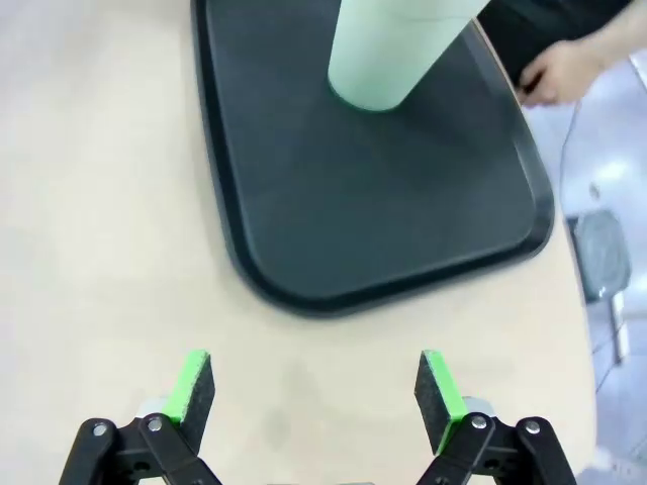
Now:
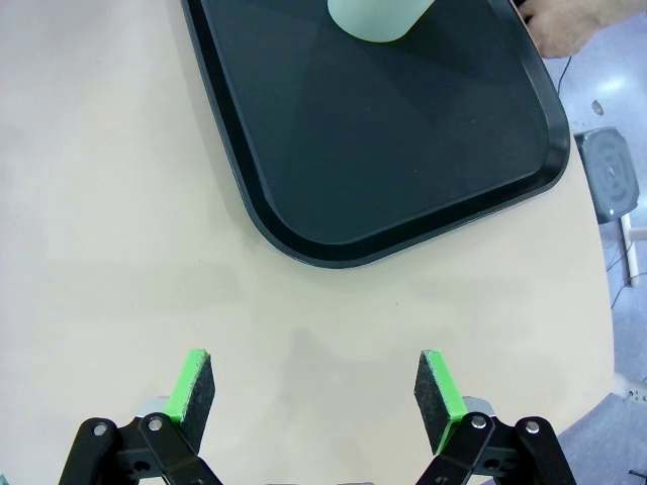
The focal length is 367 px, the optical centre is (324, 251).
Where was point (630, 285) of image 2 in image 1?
[619, 365]
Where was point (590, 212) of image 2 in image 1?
[574, 282]
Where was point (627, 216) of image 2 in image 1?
[618, 297]
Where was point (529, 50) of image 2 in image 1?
[520, 128]
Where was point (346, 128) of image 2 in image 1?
[335, 189]
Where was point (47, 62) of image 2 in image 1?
[64, 88]
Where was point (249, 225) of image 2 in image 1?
[232, 273]
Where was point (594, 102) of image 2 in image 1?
[591, 185]
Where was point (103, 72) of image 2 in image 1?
[115, 108]
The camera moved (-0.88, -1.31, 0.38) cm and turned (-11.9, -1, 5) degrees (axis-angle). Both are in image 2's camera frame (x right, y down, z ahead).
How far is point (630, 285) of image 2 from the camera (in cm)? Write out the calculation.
Same point in image 1: (619, 365)
Lens distortion: too large to triangulate
Depth by eye ≈ 131.0 cm
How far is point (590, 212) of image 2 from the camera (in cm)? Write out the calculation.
Same point in image 1: (574, 282)
Lens distortion: too large to triangulate
Depth by eye ≈ 27.2 cm
